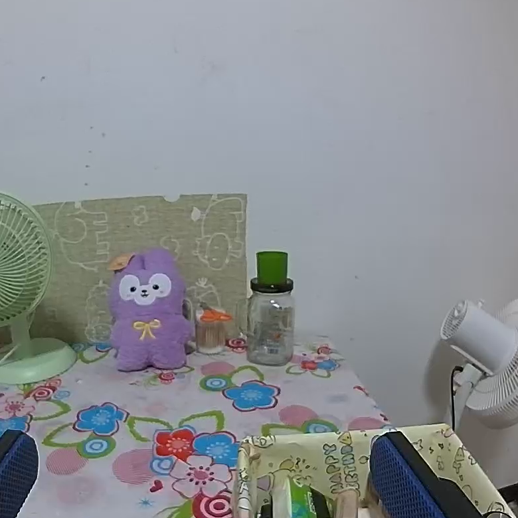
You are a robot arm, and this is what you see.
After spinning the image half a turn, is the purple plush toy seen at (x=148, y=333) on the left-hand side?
no
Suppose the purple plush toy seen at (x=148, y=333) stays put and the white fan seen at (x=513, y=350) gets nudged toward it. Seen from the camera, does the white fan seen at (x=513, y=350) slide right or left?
left
